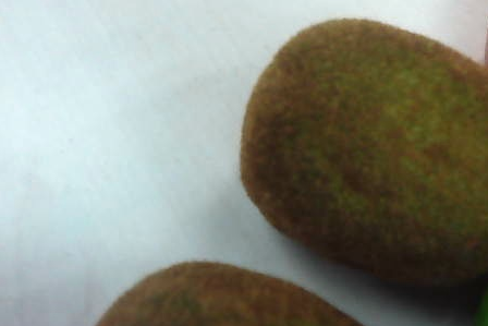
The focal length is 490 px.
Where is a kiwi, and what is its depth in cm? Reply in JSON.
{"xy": [395, 156], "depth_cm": 9.8}
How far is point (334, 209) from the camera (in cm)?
10.3
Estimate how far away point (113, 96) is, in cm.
14.9
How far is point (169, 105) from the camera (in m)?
0.150
